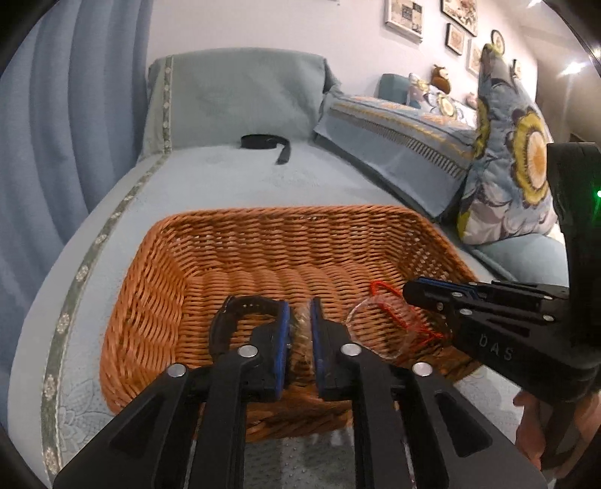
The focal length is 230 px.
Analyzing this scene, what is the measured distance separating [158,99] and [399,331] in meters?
1.075

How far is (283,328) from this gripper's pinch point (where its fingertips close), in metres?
0.038

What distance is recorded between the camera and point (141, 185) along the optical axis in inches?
18.26

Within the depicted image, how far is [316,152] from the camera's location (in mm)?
753

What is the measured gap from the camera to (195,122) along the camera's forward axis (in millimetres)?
762

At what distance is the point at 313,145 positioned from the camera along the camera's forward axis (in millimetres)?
875

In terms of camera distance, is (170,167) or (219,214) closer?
(219,214)

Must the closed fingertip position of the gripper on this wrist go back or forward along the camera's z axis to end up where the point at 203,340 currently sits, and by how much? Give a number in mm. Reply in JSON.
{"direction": "forward", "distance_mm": 33}

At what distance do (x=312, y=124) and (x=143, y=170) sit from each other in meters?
0.706

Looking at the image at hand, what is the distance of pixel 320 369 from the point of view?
69 millimetres

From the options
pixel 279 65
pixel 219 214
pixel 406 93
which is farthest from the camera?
pixel 406 93

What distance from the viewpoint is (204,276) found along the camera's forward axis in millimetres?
219

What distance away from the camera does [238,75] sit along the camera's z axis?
2.402ft

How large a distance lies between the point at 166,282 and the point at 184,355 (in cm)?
6.7

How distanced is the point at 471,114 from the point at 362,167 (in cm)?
116.6

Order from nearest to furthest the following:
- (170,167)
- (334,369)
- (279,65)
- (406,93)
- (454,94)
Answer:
1. (334,369)
2. (170,167)
3. (279,65)
4. (406,93)
5. (454,94)

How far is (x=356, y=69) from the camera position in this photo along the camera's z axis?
96.4cm

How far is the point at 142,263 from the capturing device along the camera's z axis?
0.151 m

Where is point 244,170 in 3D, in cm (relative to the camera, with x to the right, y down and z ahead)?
(-13.7, -19.3, 53.5)

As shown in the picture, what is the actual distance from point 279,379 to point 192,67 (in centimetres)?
108.3

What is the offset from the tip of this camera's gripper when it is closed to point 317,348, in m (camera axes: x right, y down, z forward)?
(0.007, 0.002, -0.050)

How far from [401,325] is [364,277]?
6.8 cm

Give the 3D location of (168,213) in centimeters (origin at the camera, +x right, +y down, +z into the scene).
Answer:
(-22.4, -6.1, 34.7)

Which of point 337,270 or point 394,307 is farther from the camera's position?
point 337,270

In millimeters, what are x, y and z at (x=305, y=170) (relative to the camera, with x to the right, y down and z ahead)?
(14, -198, 561)

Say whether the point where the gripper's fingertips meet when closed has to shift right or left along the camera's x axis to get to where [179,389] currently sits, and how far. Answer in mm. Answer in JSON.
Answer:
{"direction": "left", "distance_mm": 35}

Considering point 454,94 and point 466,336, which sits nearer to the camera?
point 466,336
